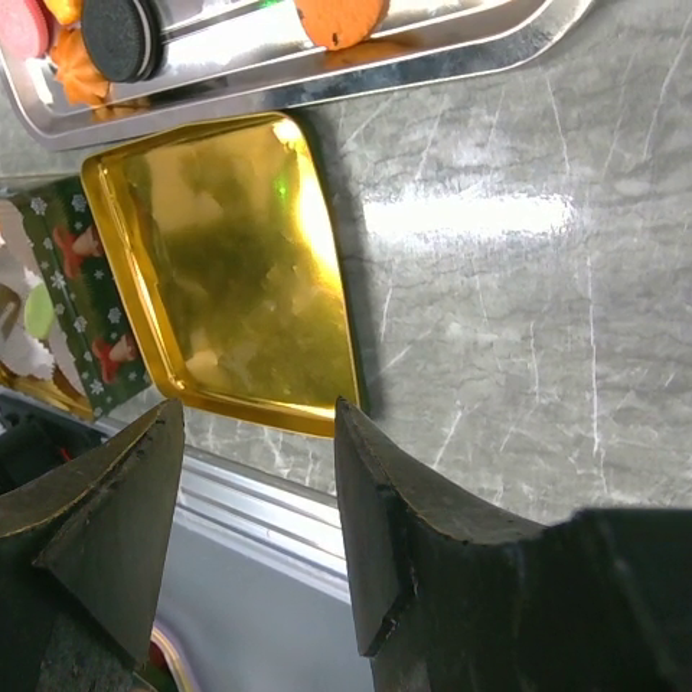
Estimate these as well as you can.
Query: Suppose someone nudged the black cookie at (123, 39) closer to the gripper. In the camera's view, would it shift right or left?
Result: right
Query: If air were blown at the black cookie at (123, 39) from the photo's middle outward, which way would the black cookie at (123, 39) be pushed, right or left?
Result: left
